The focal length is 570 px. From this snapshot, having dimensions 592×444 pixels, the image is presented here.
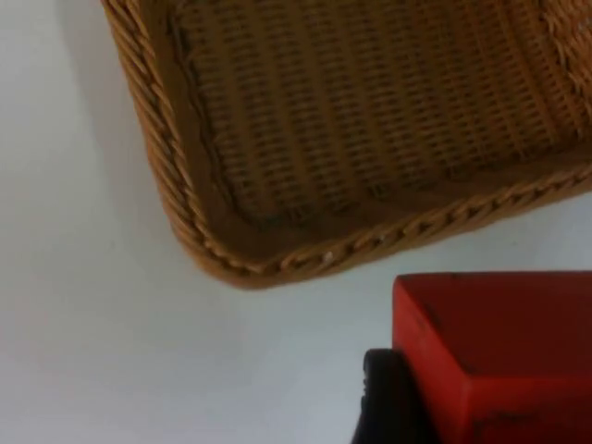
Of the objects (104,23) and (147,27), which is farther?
(104,23)

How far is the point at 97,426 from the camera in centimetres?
26.7

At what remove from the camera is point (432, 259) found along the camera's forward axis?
1.055ft

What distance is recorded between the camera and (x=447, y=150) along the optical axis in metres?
0.33

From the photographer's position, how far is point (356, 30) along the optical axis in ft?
1.08

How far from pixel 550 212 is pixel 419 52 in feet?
0.41

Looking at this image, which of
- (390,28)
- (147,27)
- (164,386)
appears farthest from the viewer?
(390,28)

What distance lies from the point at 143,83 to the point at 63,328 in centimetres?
12.3

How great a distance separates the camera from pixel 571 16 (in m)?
0.35

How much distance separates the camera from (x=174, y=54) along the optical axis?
295 millimetres

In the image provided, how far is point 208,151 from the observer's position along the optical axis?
29.3cm

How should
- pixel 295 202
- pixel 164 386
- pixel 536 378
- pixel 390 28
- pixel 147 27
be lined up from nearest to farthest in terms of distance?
pixel 536 378 < pixel 147 27 < pixel 164 386 < pixel 295 202 < pixel 390 28

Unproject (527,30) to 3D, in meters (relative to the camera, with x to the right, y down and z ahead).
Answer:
(0.142, -0.126, 0.356)

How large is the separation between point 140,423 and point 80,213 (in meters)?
0.11

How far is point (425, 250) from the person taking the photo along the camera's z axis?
0.32 metres

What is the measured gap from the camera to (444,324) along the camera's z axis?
0.09 metres

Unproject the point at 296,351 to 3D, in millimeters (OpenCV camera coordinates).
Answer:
(-2, 62, 294)

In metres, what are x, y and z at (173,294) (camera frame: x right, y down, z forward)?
(-0.064, 0.032, 0.287)

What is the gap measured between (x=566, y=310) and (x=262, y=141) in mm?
225

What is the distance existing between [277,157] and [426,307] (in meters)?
0.21

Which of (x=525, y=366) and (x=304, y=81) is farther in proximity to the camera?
(x=304, y=81)

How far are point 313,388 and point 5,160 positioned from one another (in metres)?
0.19

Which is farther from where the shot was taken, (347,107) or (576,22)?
(576,22)
